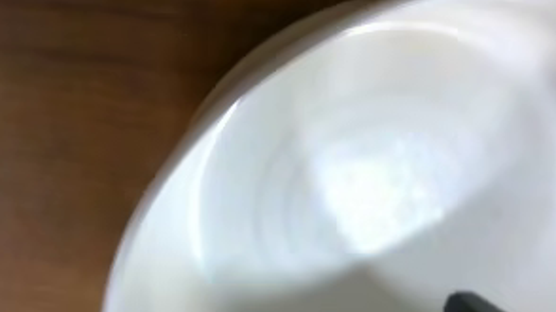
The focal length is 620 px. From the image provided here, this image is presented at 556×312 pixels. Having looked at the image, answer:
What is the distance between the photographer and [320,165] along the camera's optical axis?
0.463ft

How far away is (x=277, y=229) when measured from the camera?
0.477 feet

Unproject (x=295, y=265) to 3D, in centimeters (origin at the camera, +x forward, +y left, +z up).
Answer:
(15.0, -0.4, -2.6)

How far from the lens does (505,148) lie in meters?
0.145

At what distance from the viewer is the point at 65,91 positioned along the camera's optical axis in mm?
126

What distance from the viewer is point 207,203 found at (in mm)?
139

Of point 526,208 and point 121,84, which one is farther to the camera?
point 526,208

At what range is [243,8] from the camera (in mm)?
126

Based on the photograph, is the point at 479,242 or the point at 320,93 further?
the point at 479,242

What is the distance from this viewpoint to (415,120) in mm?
141

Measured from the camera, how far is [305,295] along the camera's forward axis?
0.154 meters

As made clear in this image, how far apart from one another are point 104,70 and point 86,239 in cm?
4.1

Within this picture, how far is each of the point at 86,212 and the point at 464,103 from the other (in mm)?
89

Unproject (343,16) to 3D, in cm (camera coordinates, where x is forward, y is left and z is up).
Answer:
(12.9, -1.3, 2.9)

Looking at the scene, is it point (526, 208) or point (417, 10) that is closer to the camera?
point (417, 10)

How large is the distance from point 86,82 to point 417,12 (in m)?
0.070

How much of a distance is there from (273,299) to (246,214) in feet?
0.080

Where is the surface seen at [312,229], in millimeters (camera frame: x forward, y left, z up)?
(147, -8, -17)

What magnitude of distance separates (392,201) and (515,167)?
0.094 feet

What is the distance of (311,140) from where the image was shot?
138mm

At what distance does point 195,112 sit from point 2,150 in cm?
4.3
